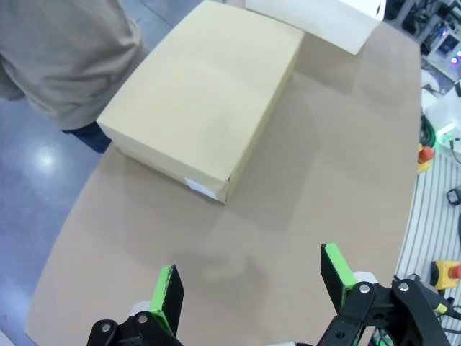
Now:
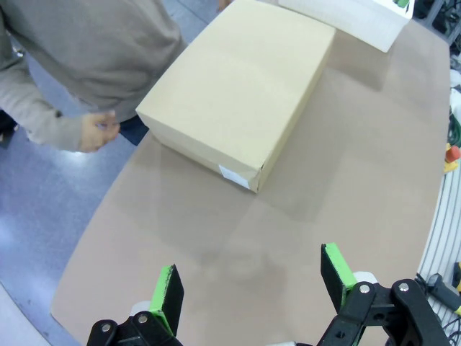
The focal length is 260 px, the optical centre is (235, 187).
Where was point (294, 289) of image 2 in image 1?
[268, 300]
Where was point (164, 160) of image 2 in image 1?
[129, 172]
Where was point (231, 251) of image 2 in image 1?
[201, 265]
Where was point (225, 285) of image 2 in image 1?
[197, 300]
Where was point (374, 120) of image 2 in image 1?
[343, 123]
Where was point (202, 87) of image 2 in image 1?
[166, 96]
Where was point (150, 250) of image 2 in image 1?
[119, 266]
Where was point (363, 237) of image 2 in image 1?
[336, 243]
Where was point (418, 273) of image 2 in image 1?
[395, 275]
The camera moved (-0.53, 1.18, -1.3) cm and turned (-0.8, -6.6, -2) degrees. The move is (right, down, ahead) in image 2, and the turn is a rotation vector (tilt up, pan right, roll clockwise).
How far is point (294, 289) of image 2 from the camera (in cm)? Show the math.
Match in image 1: (268, 300)
Lens distortion: too large to triangulate
Depth ~ 40.5 cm
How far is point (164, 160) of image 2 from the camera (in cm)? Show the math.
Match in image 1: (129, 172)
Lens distortion: too large to triangulate
Depth ~ 47.6 cm
